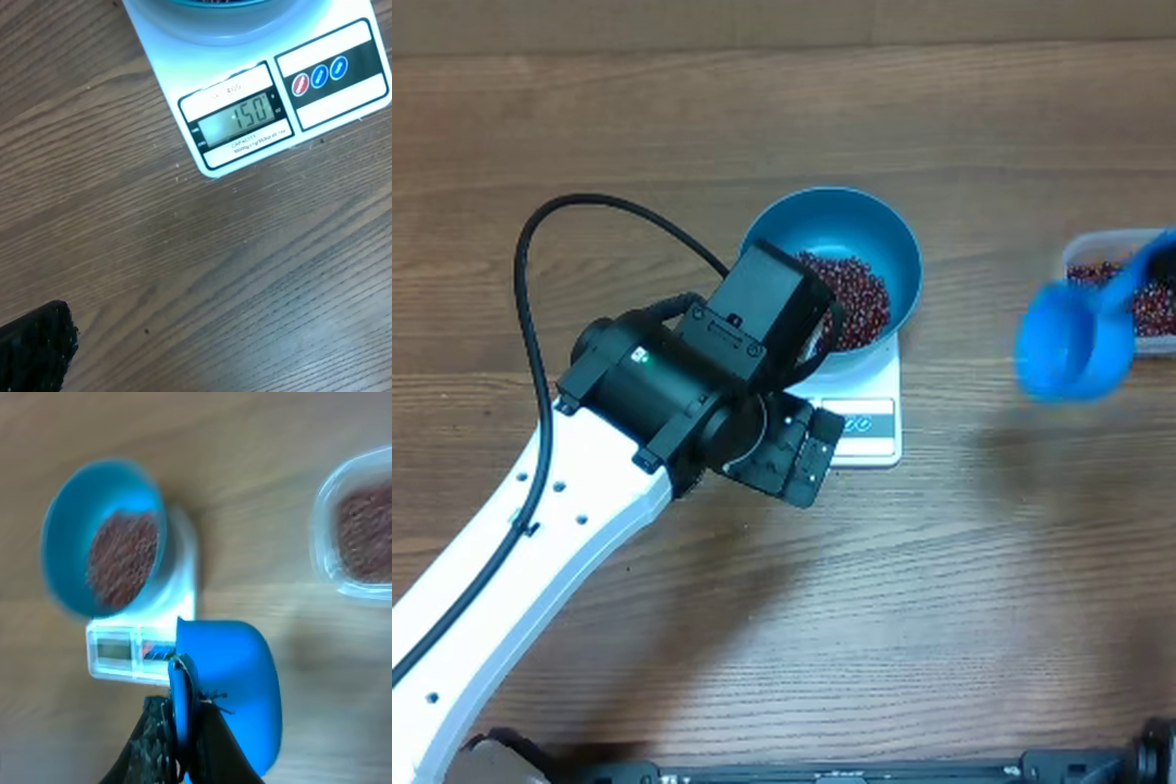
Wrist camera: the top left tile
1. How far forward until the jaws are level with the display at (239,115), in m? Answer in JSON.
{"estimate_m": 0.182}
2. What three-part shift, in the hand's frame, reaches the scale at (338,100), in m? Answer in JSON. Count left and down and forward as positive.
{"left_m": -0.066, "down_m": -0.023, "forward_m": 0.187}
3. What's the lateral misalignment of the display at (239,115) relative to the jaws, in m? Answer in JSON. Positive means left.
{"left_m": 0.006}
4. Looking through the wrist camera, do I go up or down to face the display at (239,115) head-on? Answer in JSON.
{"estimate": "up"}
